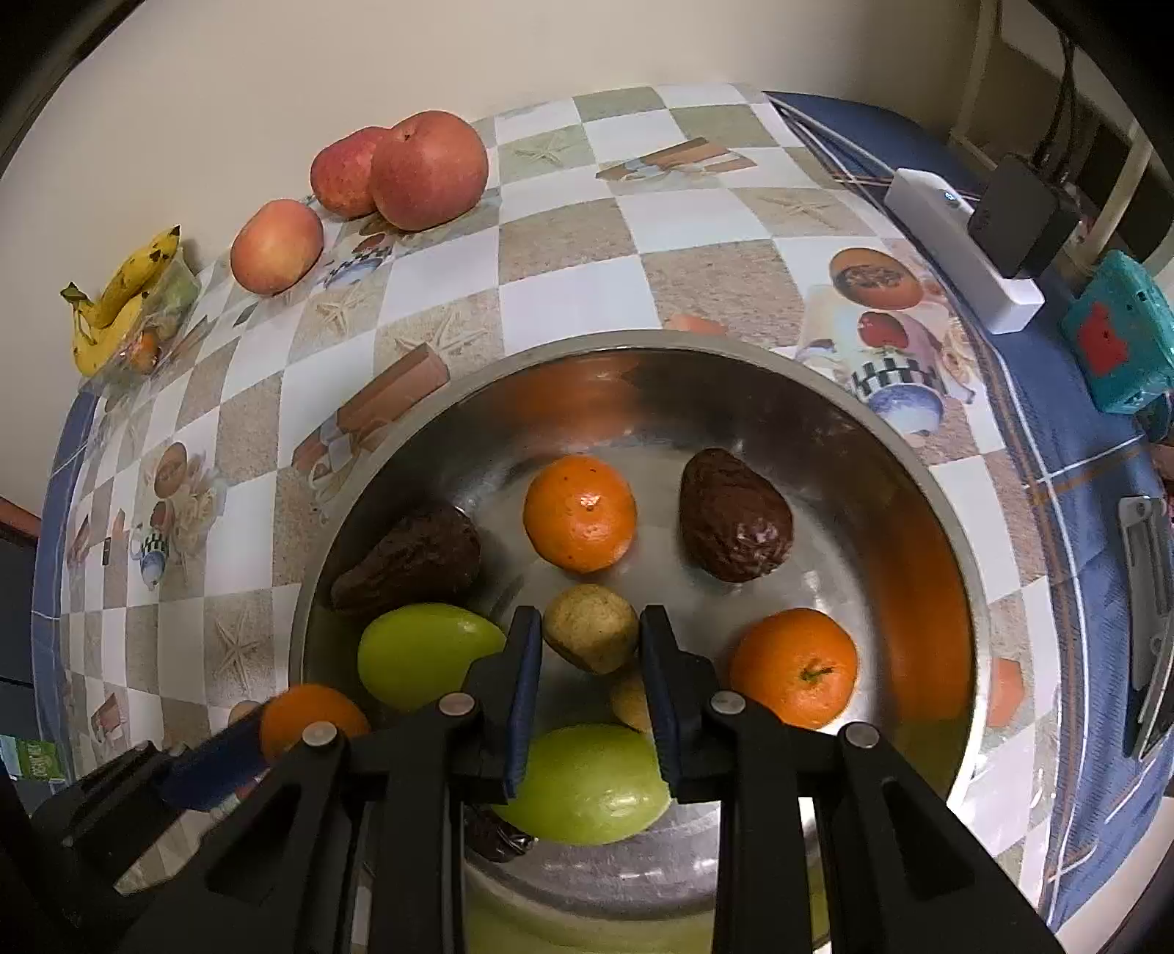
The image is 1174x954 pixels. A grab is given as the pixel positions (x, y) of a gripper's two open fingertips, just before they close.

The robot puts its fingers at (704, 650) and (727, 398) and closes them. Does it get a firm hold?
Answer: No

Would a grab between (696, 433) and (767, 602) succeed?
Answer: Yes

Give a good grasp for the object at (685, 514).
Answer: [[660, 576], [779, 471]]

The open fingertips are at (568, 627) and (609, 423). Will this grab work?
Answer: Yes

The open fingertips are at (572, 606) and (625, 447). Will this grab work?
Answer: Yes

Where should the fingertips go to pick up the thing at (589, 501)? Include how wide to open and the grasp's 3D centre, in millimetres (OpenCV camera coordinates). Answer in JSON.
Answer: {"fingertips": [[517, 574], [652, 467]], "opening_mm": 58, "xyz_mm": [0, 6, 150]}

